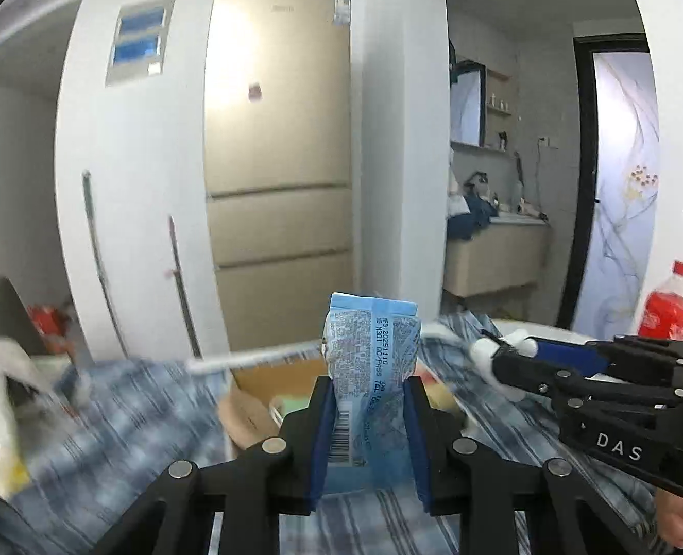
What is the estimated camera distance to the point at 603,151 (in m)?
1.305

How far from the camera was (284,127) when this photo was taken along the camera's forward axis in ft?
3.260

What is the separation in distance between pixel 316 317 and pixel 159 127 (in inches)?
47.22

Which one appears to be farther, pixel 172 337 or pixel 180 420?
pixel 172 337

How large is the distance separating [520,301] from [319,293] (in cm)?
170.0

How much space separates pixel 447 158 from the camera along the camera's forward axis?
130.6 centimetres

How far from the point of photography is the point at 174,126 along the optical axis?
1262 mm

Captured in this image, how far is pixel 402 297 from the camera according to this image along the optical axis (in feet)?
4.764

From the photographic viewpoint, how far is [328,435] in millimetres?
91

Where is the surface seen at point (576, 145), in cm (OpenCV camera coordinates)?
(145.0, -88.4, 147.2)

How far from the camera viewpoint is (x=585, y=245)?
1.544 metres

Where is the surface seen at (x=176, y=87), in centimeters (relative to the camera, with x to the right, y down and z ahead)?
(-82.6, -94.2, 119.8)

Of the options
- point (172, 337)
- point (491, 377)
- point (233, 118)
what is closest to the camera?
point (491, 377)

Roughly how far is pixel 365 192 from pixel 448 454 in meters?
1.655

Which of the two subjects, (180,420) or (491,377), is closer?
(491,377)

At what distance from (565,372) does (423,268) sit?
1.349 metres

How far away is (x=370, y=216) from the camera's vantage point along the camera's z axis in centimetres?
162.5

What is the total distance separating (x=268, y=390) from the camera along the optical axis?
387mm

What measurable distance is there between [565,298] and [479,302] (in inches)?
25.54

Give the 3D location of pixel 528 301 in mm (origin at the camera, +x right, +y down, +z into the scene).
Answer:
(1378, 156, 2052)

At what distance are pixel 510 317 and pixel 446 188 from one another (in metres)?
1.411

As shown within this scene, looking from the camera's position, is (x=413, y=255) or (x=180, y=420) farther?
(x=413, y=255)

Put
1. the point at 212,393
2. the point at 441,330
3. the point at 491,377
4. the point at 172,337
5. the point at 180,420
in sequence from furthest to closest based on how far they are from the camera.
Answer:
1. the point at 172,337
2. the point at 441,330
3. the point at 212,393
4. the point at 180,420
5. the point at 491,377
